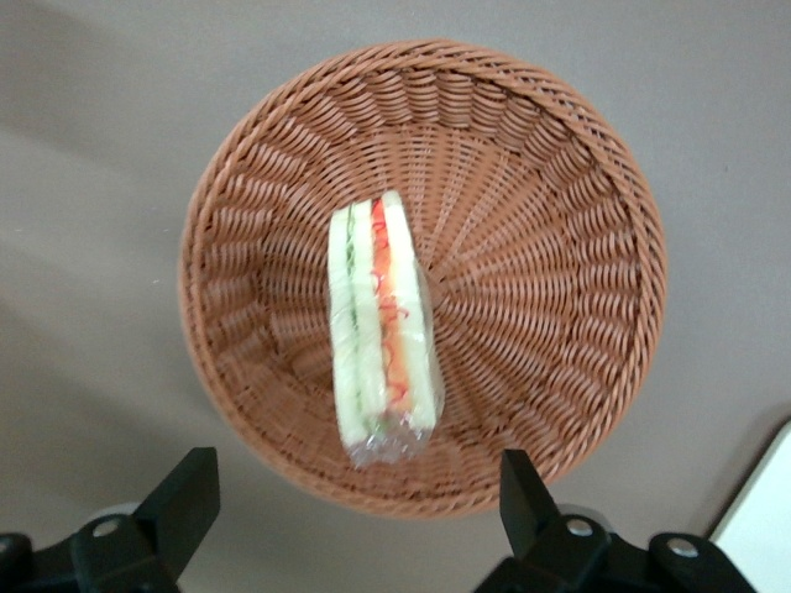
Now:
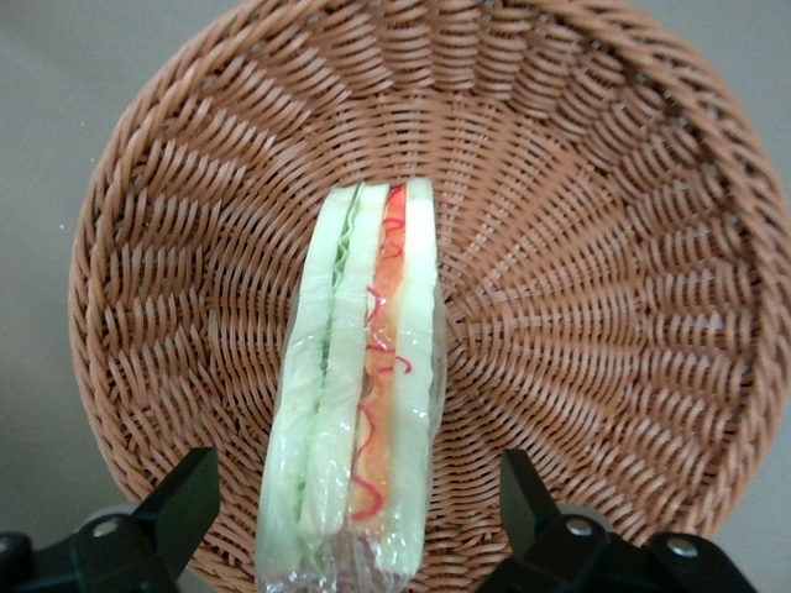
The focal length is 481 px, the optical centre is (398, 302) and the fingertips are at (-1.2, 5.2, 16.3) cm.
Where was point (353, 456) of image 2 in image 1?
[384, 370]
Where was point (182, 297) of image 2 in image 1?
[250, 309]
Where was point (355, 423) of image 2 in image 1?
[381, 353]
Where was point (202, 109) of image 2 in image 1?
[238, 182]
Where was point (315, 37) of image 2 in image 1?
[300, 118]
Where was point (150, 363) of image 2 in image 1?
[241, 358]
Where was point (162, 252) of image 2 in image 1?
[232, 281]
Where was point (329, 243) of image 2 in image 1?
[340, 250]
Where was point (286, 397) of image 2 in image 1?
[337, 347]
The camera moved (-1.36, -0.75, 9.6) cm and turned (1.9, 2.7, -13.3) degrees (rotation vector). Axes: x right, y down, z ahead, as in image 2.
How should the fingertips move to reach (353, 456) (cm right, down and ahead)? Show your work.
Same point in image 1: (384, 370)
Lens distortion: small
Corrected for the turn = (384, 370) rotated by (-1.9, -2.7, 13.3) degrees = (344, 379)
Shift in y = 379 - 456 = -77 px
Pixels from centre = 379 - 302 = 77 px
Depth = (focal length * move down - pixels from centre * move ahead) / shift = (481 * (-0.75) - 77 * 9.6) / (-77) = (-360.75 - 739.2) / (-77) = -1099.95 / (-77) = 14.3 cm
Right of the camera = (x - centre x) * depth / focal length = (353 - 398) * 14.3 / 481 = -1.3 cm
Down from the camera = (y - centre y) * depth / focal length = (456 - 302) * 14.3 / 481 = 4.6 cm
Offset = (right, down, depth) - fingertips = (-1.3, 4.6, 14.3) - (-1.2, 5.2, 16.3) = (-0.1, -0.6, -2.0) cm
Would the fingertips close on that exact spot? yes
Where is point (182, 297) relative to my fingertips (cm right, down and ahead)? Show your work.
Same point in image 1: (250, 309)
Lens distortion: small
Corrected for the turn = (250, 309) rotated by (-1.9, -2.7, 13.3) degrees = (226, 288)
Shift in x = 226 - 182 = 44 px
Pixels from centre = 226 - 398 = -172 px
Depth = (focal length * move right - pixels from centre * move ahead) / shift = (481 * (-1.36) - (-172) * 9.6) / 44 = (-654.16 - (-1651.2)) / 44 = 997.04 / 44 = 22.7 cm
Right of the camera = (x - centre x) * depth / focal length = (182 - 398) * 22.7 / 481 = -10.2 cm
Down from the camera = (y - centre y) * depth / focal length = (297 - 302) * 22.7 / 481 = -0.2 cm
Offset = (right, down, depth) - fingertips = (-10.2, -0.2, 22.7) - (-1.2, 5.2, 16.3) = (-9.0, -5.4, 6.4) cm
Would the fingertips close on that exact spot? no
